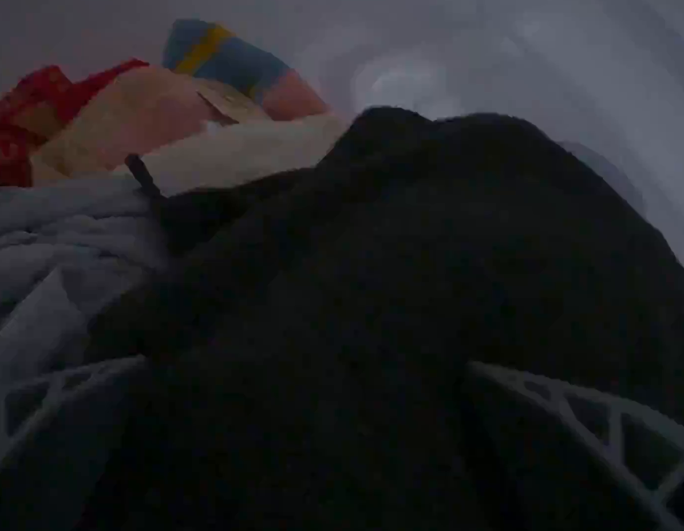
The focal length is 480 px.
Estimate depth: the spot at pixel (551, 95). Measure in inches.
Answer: 17.8 in
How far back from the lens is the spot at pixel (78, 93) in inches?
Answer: 10.7 in
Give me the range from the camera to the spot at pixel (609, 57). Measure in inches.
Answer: 20.4 in
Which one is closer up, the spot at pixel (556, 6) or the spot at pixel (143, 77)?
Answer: the spot at pixel (143, 77)
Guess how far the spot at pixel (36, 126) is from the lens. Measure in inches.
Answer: 10.0 in
